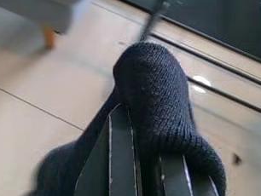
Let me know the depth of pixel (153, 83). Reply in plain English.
The camera sees pixel (153, 83) at a depth of 90 millimetres.
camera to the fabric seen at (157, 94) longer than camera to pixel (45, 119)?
No
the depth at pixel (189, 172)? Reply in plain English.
Pixel (189, 172) is at a depth of 76 millimetres.
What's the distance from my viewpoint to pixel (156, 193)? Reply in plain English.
The image puts pixel (156, 193) at a depth of 71 millimetres.
